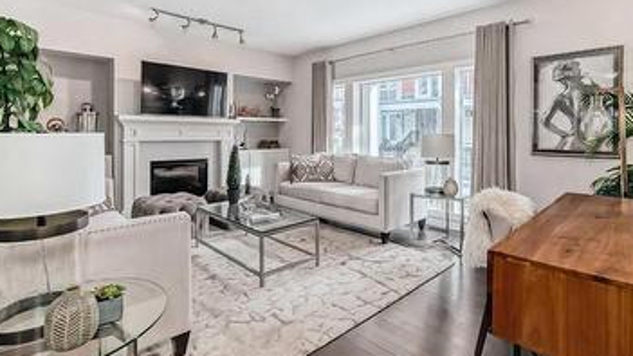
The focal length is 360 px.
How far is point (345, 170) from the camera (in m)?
4.68
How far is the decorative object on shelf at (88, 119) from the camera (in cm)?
422.1
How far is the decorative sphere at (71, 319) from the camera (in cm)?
107.0
